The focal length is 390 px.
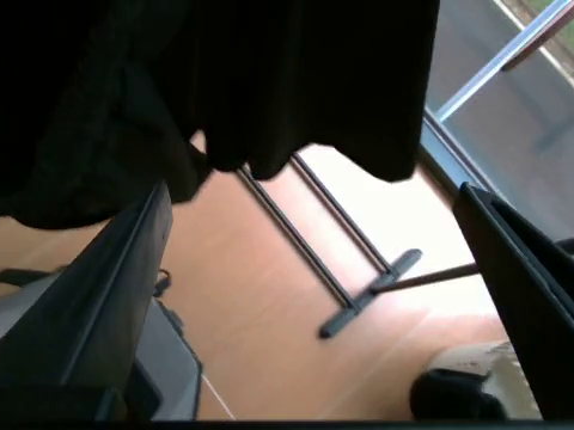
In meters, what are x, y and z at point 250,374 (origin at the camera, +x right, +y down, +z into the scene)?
(-0.100, 0.439, 1.055)

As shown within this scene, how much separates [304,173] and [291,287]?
36.4 centimetres

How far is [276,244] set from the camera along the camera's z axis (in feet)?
3.829

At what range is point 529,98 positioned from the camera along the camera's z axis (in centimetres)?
99.3

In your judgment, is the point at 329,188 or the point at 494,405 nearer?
the point at 494,405

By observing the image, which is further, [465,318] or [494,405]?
[465,318]

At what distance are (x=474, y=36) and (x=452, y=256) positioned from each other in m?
0.662

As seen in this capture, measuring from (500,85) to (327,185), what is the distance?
557mm

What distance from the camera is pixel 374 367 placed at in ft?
3.686

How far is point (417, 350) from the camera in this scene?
116.1cm

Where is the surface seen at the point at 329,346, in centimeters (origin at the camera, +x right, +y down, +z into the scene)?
(12.2, 38.3, 111.4)

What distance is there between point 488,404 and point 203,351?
699mm

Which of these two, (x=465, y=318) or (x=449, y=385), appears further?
(x=465, y=318)

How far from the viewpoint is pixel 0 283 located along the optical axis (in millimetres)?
1000

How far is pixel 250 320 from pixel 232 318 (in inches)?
2.01

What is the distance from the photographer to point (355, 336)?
1137mm

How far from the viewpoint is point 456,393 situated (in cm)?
84.6

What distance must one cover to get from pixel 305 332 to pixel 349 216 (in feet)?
1.251

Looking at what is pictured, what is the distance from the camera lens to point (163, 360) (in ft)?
2.603

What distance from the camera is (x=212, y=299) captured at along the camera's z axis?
3.585 ft

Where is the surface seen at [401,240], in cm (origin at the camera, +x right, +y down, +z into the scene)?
(36.8, 8.4, 124.8)
